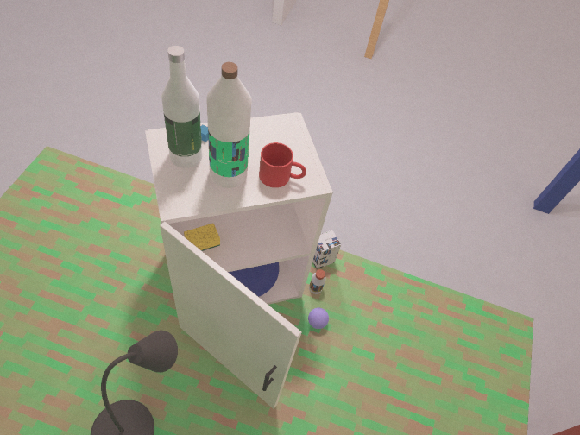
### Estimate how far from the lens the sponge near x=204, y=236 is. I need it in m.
1.36 metres.

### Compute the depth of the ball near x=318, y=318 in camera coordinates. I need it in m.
1.56 metres.

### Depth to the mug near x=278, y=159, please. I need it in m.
1.20 metres.

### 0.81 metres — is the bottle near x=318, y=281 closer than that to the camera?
No.

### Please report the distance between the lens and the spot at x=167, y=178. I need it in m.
1.15 metres.

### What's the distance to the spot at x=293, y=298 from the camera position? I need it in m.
1.65 metres.

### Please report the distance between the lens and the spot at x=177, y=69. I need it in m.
0.97 metres.

